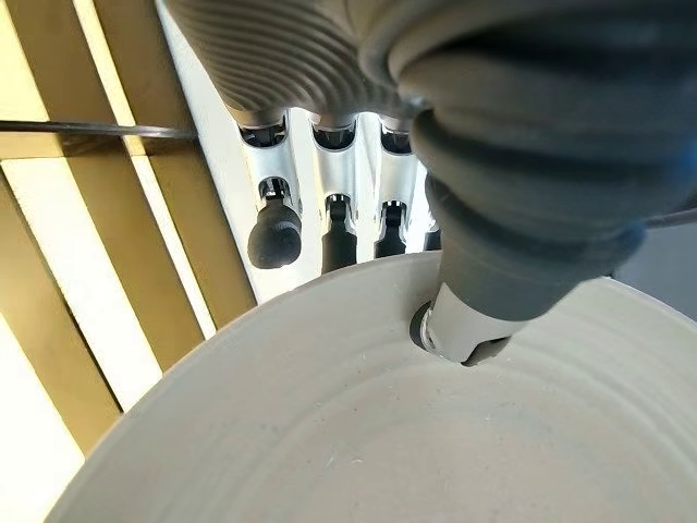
camera to pixel (615, 308) distance pls
1. 23.3cm 2. 11.2cm
2
camera to pixel (497, 265) distance pls
1. 1.5cm 2. 6.5cm 3. 3.1cm
2
camera to pixel (376, 300) distance pls
1. 2.2cm 2. 1.0cm 3. 4.9cm 4. 10.6cm
4
camera to pixel (137, 434) distance pls
1. 4.1cm 2. 8.0cm
2
camera to pixel (327, 267) distance pls
1. 36.8cm 2. 57.6cm 3. 15.0cm 4. 23.5cm
3
camera to pixel (344, 469) distance pls
1. 26.8cm 2. 41.5cm 3. 11.2cm 4. 17.4cm
3
How far into the scene is pixel (377, 307), counting from the camera?
1. 5.1cm 2. 10.7cm 3. 2.5cm
2
Report the point-to-point distance between pixel (377, 307) and pixel (615, 308).
1. 35.3cm 2. 7.9cm 3. 21.4cm 4. 13.0cm
2
